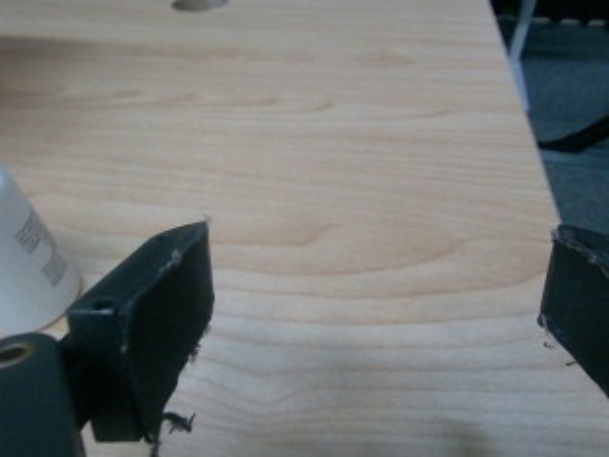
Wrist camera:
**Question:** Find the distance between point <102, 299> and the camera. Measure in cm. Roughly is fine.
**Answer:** 7 cm

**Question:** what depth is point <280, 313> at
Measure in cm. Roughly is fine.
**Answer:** 14 cm

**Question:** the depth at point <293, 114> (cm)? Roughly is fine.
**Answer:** 23 cm

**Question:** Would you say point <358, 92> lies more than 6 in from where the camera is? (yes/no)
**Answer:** Yes

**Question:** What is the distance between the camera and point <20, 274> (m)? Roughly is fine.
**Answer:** 0.13 m

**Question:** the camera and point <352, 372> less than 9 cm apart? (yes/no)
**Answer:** No

